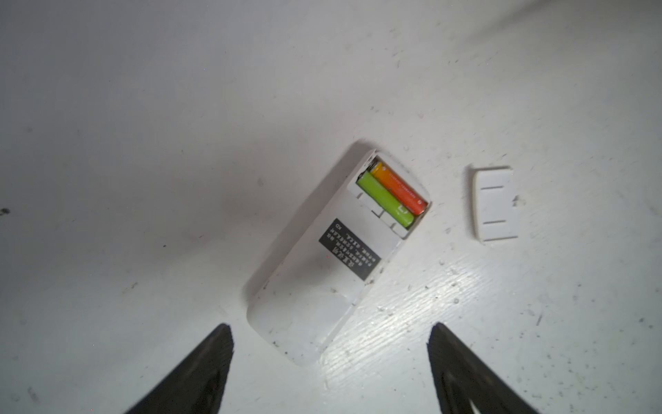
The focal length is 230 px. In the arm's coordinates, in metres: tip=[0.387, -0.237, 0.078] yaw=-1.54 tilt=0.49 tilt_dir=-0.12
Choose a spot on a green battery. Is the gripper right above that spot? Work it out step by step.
Green battery: pixel (369, 183)
Where the gripper would land: (320, 290)
Error right in the picture ≈ 0.030 m
Error up in the picture ≈ 0.063 m
Picture right, in the arm's axes = (cos(yaw), sin(yaw)) = (cos(-1.54), sin(-1.54)) = (0.031, -1.000)
Picture up, in the arm's axes = (-sin(yaw), cos(yaw)) = (1.000, 0.031)
Move = error right * picture right + error up * picture up = 0.030 * (0.031, -1.000) + 0.063 * (1.000, 0.031) = (0.064, -0.028) m
New position = tip + move = (0.387, -0.237) + (0.064, -0.028) = (0.451, -0.265) m
Length of the move = sqrt(0.064^2 + (-0.028)^2) = 0.070 m
Lined up (within 0.02 m)? 0.070 >= 0.02, so no
